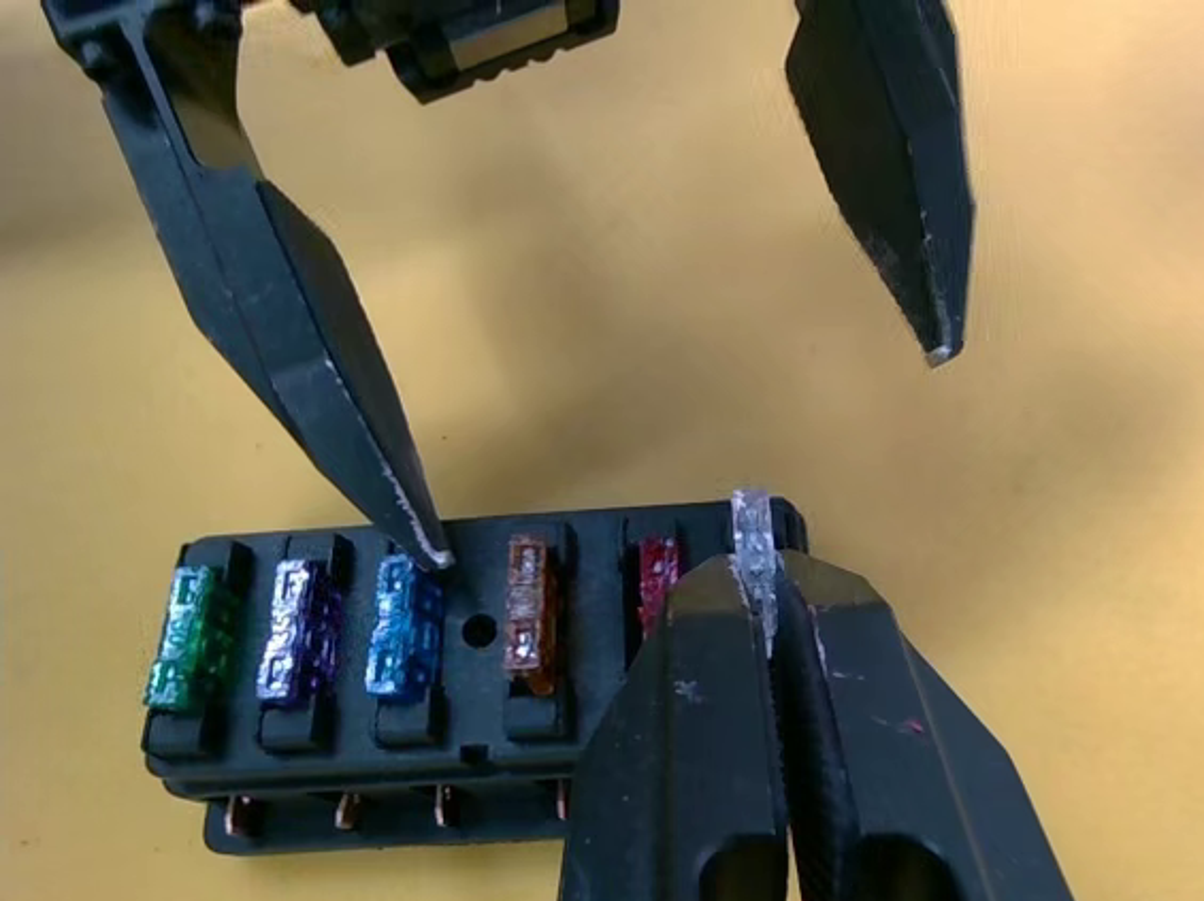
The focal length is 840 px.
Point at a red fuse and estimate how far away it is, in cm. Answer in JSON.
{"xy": [533, 586], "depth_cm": 11.3}
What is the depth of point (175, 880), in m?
0.127
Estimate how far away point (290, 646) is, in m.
0.112
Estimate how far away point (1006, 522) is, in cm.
14.5
